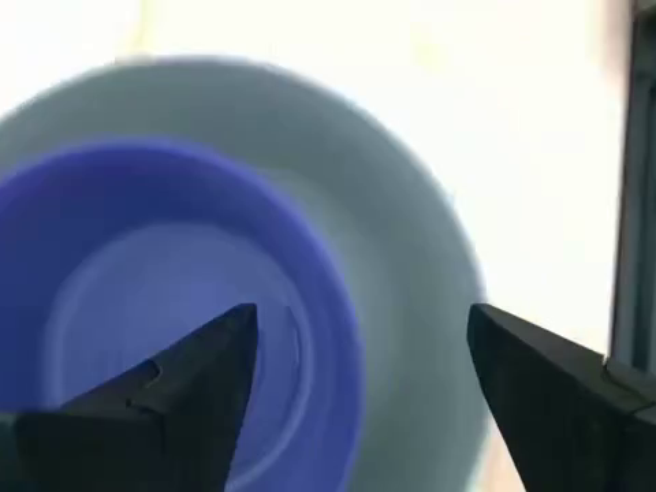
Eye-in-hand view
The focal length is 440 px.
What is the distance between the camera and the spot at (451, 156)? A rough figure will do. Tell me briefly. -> About 7 in.
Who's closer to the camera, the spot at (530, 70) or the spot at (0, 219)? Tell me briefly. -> The nearer one is the spot at (0, 219).
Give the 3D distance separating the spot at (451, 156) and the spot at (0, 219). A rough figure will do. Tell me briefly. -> About 6 in apart.
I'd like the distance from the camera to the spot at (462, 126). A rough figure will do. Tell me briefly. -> Roughly 7 in from the viewpoint.
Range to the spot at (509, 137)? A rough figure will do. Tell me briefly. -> 7 in, roughly.
